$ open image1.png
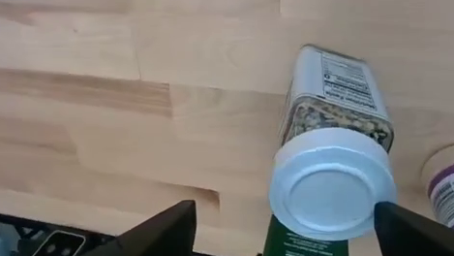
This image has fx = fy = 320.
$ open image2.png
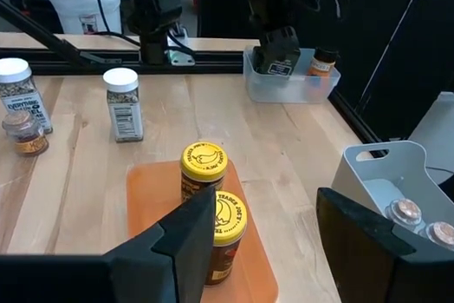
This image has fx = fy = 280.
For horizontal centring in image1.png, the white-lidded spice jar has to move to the left.
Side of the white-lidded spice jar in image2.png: left.
